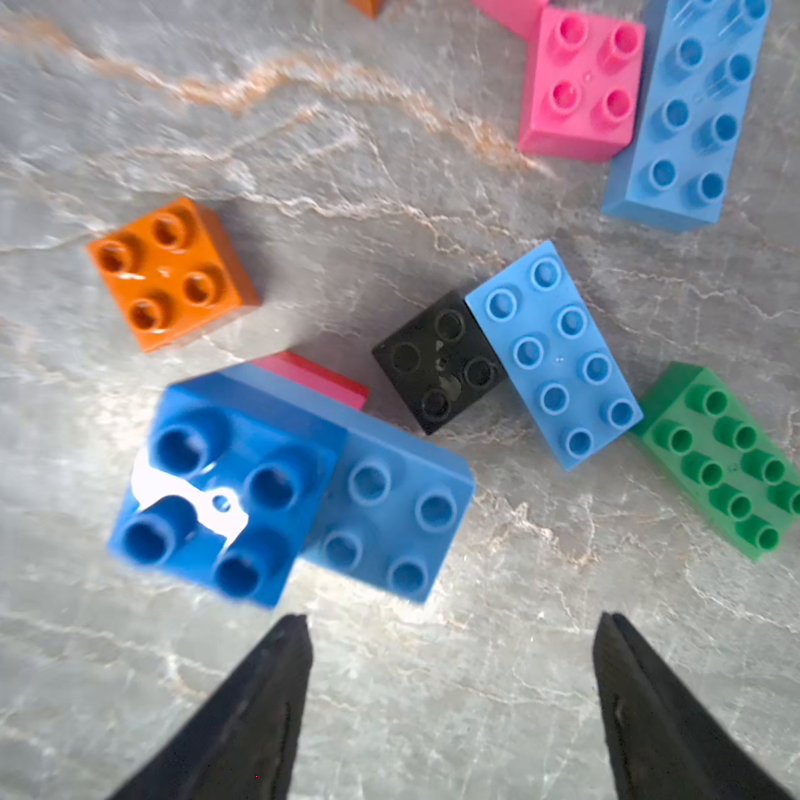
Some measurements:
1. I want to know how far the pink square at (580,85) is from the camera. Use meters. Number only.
0.134
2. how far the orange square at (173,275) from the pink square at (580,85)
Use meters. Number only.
0.130
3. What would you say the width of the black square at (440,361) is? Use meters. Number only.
0.032
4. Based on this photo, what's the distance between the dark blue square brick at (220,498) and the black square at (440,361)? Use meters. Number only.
0.073
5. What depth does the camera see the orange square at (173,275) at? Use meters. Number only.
0.129
